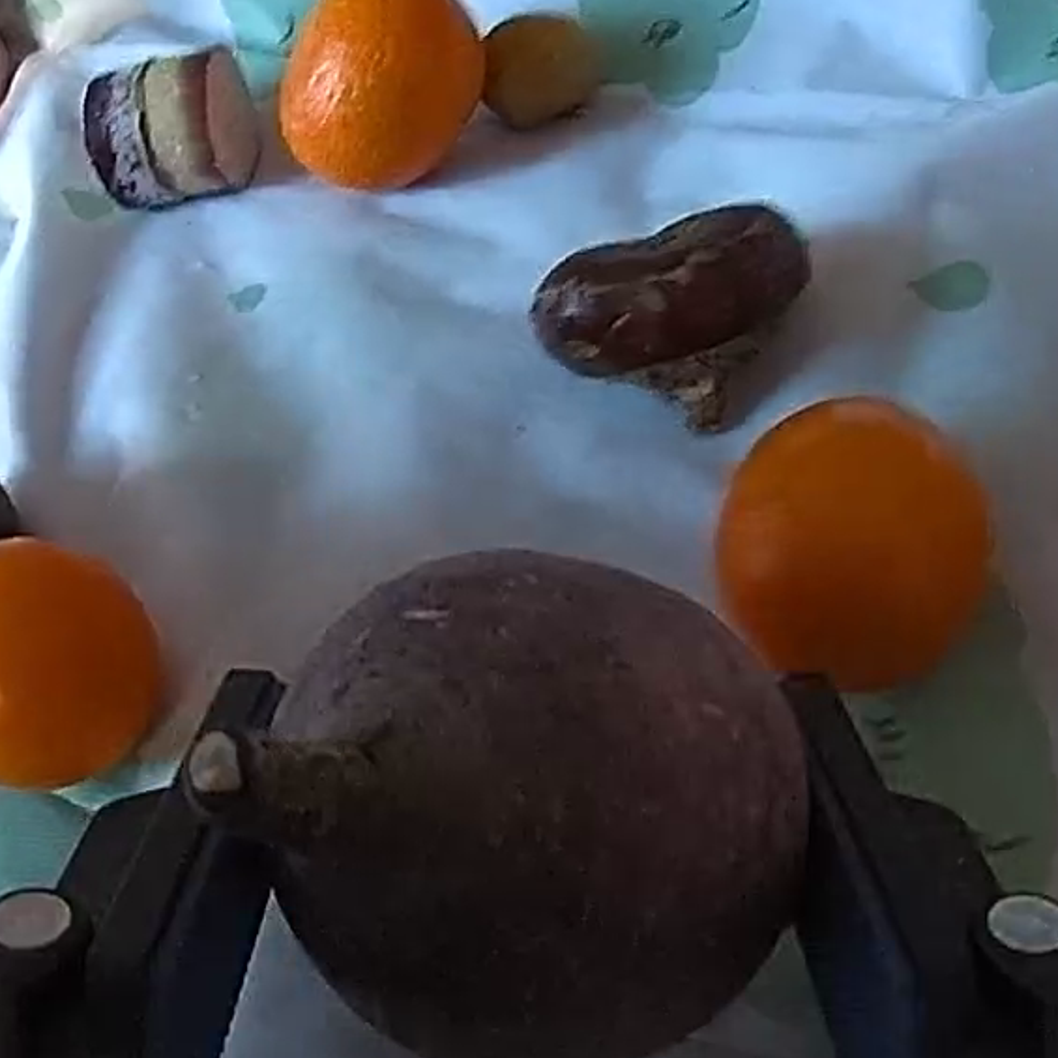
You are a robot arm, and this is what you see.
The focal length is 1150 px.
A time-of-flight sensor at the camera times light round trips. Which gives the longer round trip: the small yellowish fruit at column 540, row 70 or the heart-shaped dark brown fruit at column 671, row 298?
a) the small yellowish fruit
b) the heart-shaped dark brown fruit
a
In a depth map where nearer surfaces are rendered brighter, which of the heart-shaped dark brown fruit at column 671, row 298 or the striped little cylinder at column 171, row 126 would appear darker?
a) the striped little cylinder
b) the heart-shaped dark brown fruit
a
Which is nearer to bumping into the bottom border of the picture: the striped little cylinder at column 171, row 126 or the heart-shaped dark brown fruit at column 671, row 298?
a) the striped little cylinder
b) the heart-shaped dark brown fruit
b
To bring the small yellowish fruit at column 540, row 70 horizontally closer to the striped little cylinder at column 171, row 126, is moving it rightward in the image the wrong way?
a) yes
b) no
a
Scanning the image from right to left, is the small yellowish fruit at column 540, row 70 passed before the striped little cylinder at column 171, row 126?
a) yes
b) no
a
